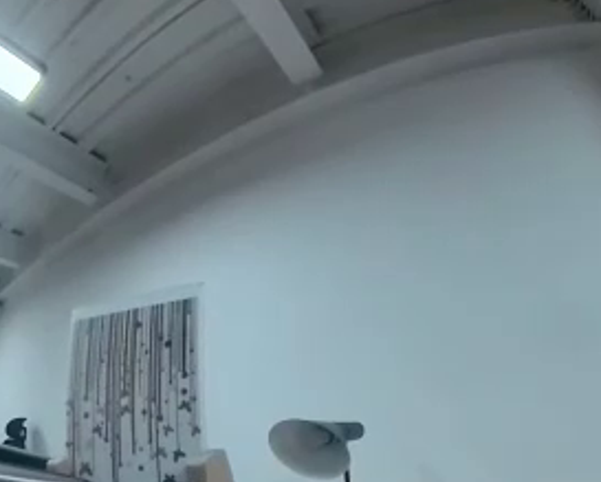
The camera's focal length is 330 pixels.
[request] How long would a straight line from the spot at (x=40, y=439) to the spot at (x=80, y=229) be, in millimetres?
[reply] 1629 millimetres
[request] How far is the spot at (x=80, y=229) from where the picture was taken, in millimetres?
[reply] 2468 millimetres
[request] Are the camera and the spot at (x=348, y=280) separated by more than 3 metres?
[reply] no
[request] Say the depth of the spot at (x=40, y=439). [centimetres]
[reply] 187.2 centimetres
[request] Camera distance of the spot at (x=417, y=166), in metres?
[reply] 1.218 metres
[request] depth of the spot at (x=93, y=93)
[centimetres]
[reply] 193.7 centimetres
